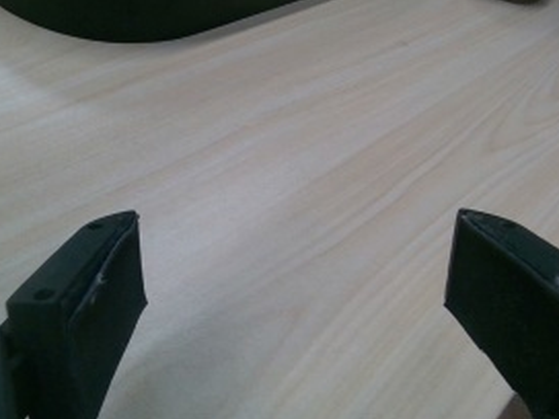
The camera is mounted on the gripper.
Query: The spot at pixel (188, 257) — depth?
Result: 15.6 centimeters
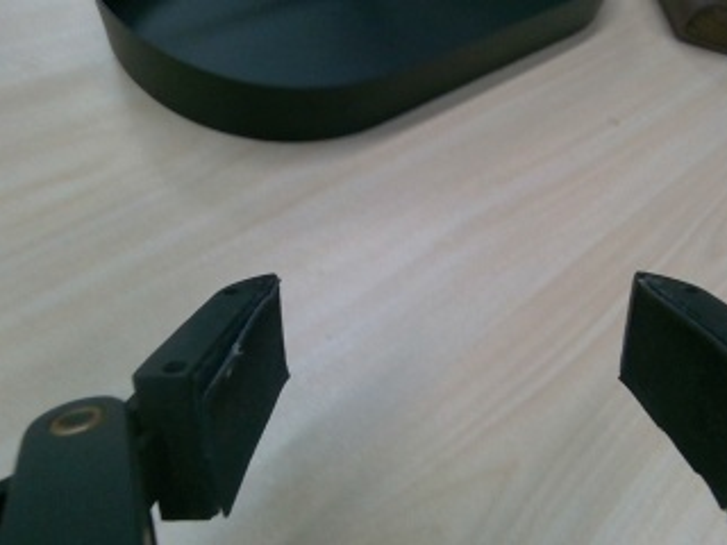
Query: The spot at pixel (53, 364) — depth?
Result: 15.3 centimeters
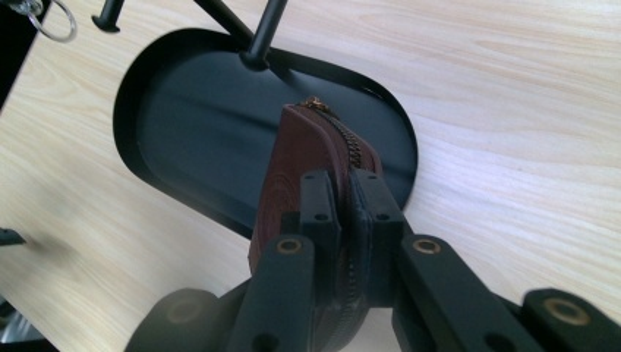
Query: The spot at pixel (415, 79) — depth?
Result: 25.7 centimeters
